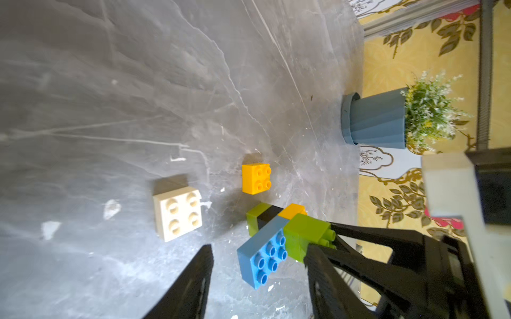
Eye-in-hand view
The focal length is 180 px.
Question: With pixel rows counted downward from the top edge, which has the smaller row number, the long blue brick at pixel (252, 251) or the yellow lego brick at pixel (256, 173)?
Answer: the yellow lego brick

Question: With image rows numbered from the top starting at zero, is the row number of the long blue brick at pixel (252, 251) smaller than that of the yellow lego brick at pixel (256, 173)?
Answer: no

